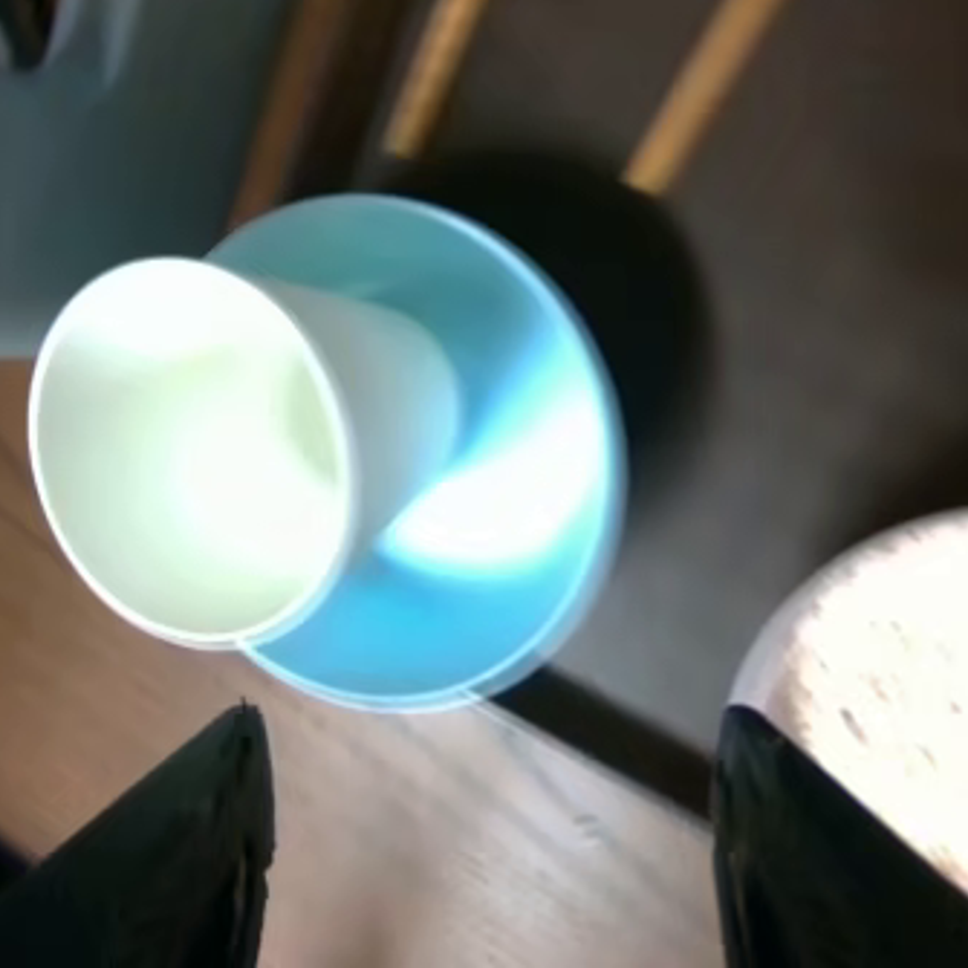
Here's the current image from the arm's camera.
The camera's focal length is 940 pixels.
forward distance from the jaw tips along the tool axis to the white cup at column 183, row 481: 11.2 centimetres.
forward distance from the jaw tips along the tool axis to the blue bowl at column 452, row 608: 13.7 centimetres.
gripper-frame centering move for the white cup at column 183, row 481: 6.6 centimetres to the left and 2.2 centimetres down.
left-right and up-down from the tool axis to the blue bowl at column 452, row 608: 0.8 centimetres to the left and 7.2 centimetres down.
